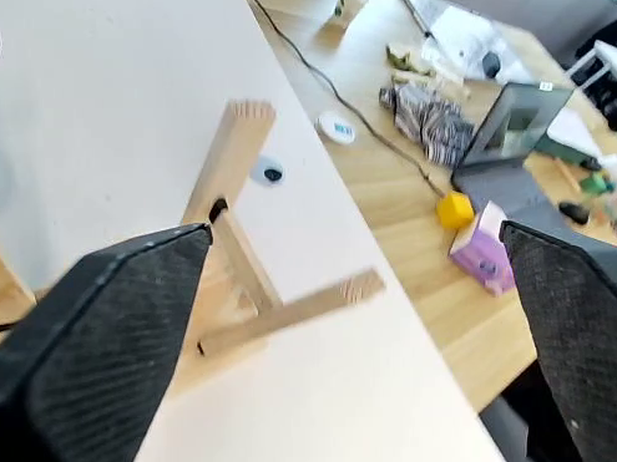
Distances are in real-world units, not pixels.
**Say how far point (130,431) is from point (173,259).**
33 mm

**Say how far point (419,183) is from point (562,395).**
745 mm

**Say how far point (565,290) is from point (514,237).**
26 mm

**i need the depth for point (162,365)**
84 mm

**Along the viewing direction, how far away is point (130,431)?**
74 mm

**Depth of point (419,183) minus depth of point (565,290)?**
710 mm

